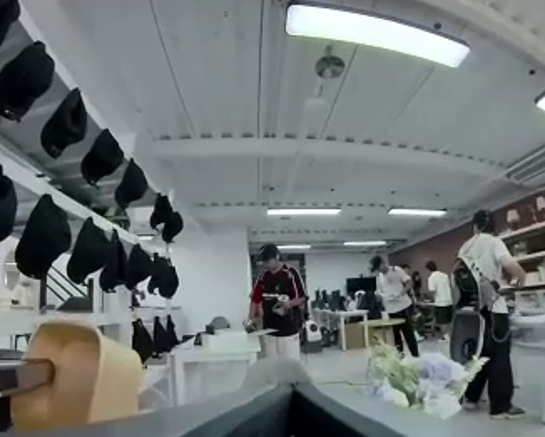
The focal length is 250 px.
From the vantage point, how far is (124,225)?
5.305 ft

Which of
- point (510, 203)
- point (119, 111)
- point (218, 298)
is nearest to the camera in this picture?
point (119, 111)

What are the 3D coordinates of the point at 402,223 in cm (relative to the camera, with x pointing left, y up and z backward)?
(-266.6, -4.7, -485.5)

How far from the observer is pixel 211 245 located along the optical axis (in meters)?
5.517

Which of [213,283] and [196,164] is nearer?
[196,164]

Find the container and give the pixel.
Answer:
(74, 372)

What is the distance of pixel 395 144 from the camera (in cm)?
305.2

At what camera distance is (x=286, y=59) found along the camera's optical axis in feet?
6.415

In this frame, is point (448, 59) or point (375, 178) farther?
point (375, 178)

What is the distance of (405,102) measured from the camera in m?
2.336

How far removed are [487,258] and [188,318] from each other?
17.661 feet

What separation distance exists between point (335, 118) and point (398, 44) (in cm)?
129.8

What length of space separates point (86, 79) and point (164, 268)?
1.840 meters

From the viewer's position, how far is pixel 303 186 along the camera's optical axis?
4211 mm

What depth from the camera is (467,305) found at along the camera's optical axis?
64.04 inches

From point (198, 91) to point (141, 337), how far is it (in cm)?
209.8

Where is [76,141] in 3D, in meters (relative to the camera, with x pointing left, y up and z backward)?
(0.703, 0.297, -0.796)

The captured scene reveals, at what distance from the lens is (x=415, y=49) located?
1.372m
